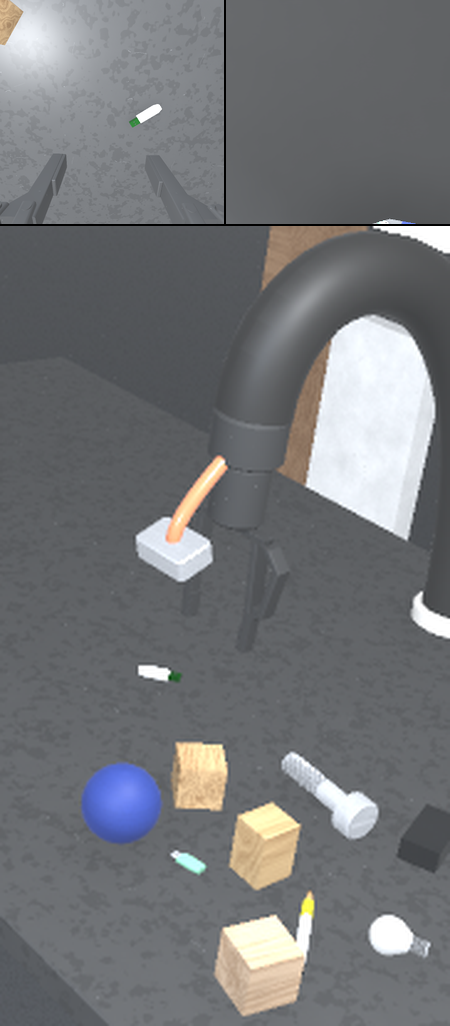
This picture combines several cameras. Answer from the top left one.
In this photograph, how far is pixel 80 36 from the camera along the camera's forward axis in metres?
0.15

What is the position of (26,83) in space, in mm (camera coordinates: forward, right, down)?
(164, -103, -34)

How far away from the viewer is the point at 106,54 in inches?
6.40

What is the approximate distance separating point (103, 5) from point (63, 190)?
257 mm

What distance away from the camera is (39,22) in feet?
0.48

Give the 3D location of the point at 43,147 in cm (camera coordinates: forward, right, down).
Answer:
(19.3, -9.8, 5.0)

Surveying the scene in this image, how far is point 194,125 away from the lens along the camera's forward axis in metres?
0.20

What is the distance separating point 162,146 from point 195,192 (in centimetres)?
11.3

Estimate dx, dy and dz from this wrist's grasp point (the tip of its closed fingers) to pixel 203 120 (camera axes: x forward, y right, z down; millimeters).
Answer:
(84, 129, -29)

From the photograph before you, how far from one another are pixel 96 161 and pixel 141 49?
0.531 feet

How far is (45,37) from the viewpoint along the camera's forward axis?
150mm

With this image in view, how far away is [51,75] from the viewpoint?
0.16 meters

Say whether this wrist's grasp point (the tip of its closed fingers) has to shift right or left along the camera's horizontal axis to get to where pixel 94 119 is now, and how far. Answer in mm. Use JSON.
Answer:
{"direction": "left", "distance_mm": 19}

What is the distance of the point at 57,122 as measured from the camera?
183 millimetres

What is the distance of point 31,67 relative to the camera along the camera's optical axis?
0.16 metres

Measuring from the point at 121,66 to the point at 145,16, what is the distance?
5.7cm

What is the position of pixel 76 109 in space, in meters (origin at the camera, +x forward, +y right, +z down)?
(0.180, -0.046, -0.003)

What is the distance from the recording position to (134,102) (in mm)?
185

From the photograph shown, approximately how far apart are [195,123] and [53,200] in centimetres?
24.8

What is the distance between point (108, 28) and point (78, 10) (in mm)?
36
